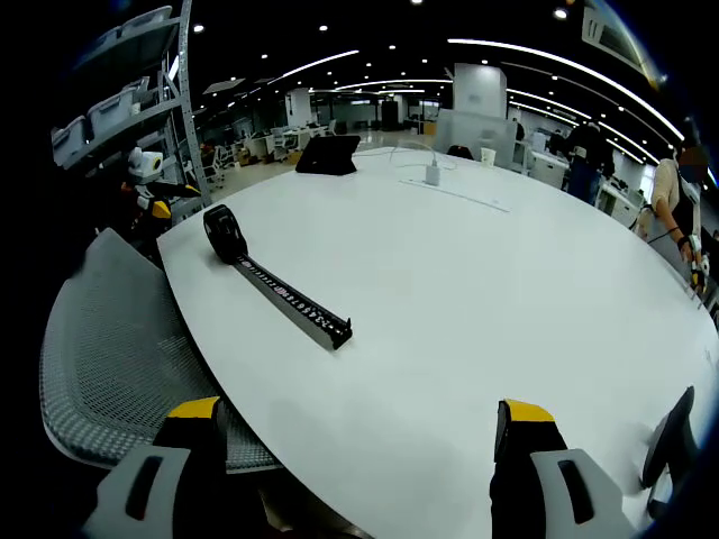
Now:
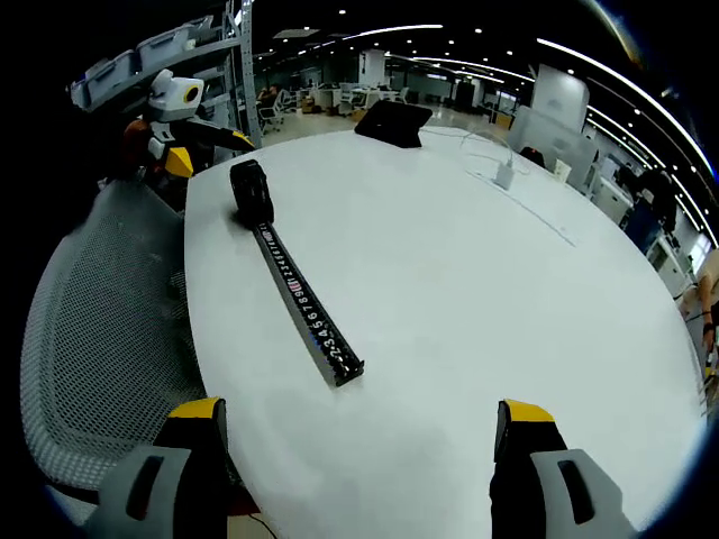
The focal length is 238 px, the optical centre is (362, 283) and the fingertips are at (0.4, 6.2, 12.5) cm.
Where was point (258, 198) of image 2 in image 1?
[233, 235]
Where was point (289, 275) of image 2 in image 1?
[274, 285]
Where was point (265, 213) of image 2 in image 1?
[240, 248]
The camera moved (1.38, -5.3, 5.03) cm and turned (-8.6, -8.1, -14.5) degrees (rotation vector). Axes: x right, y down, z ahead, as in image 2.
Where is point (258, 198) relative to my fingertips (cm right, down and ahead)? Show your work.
Same point in image 1: (233, 235)
Lens distortion: too large to triangulate
Estimated depth ≈ 27.6 cm
Right of the camera ≈ -13.5 cm
Down from the camera ≈ -11.2 cm
Offset = (right, down, depth) − fingertips = (-13.5, -11.2, 27.6) − (0.4, 6.2, 12.5) = (-13.9, -17.4, 15.1) cm
Between the fingers? no
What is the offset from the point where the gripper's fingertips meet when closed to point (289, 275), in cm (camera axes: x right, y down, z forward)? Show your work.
Same point in image 1: (274, 285)
Lens distortion: small
Corrected for the turn = (274, 285) rotated by (8.6, 8.1, 14.5) degrees = (316, 232)
Shift in y = 232 − 275 = -43 px
Pixels from centre = 232 − 283 = -51 px
Depth = (focal length × move down − pixels from centre × move ahead) / shift = (238 × (-5.3) − (-51) × 5.03) / (-43) = (-1261.4 − (-256.53)) / (-43) = -1004.87 / (-43) = 23.4 cm
Right of the camera ≈ -7.4 cm
Down from the camera ≈ -0.8 cm
Offset = (right, down, depth) − fingertips = (-7.4, -0.8, 23.4) − (0.4, 6.2, 12.5) = (-7.8, -7.0, 10.9) cm
Between the fingers? no
